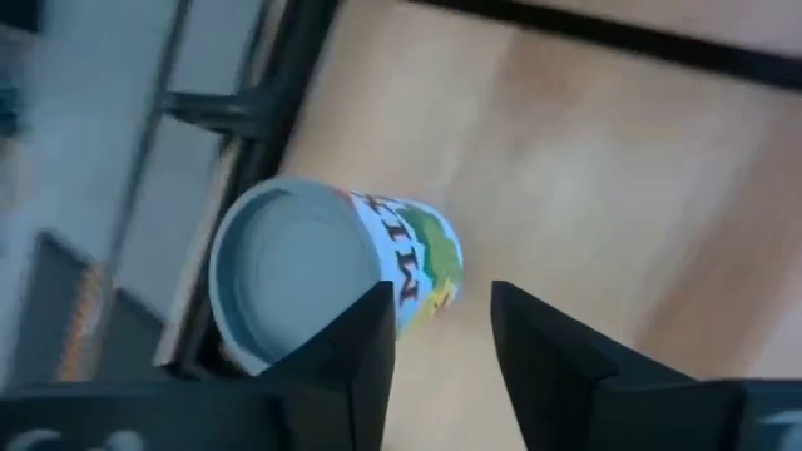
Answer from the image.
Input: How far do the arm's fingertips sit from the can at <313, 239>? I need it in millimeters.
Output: 48 millimeters
